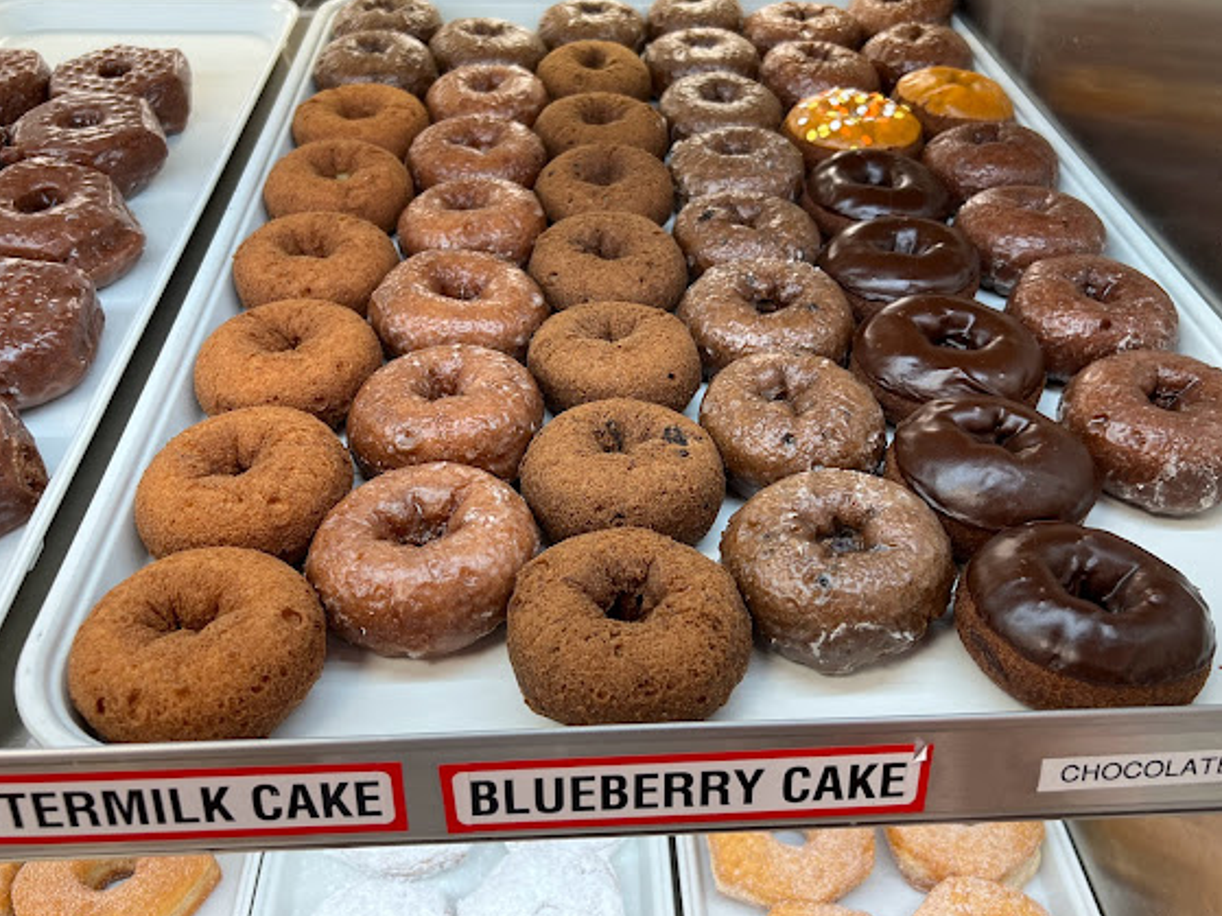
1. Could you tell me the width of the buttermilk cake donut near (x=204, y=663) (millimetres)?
Approximately 86 mm.
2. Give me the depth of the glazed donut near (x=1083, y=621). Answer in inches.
Approximately 23.2 in.
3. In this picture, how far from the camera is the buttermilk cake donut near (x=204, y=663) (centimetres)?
Approximately 58.2 cm.
